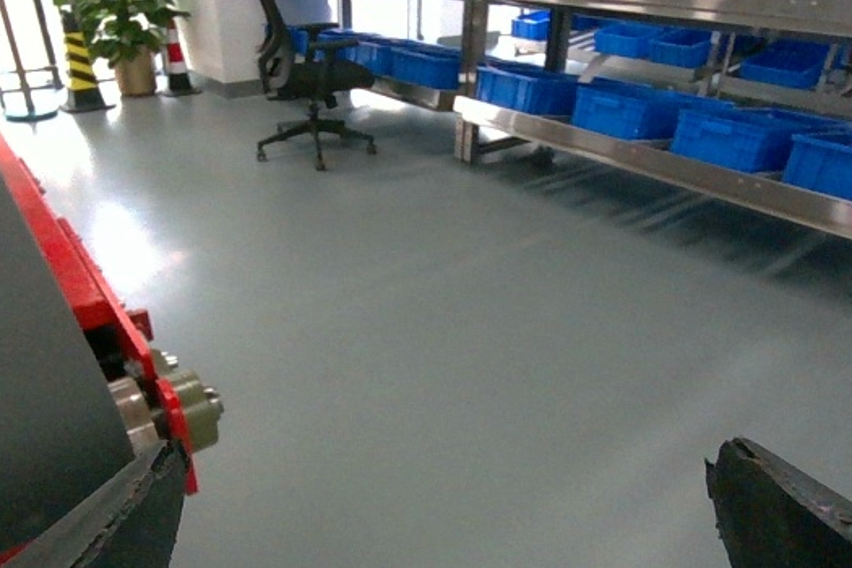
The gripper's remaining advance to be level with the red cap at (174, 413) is 290 millimetres.
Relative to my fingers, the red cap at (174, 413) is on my left.
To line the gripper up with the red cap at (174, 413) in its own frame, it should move 165 millimetres left and 230 millimetres down.
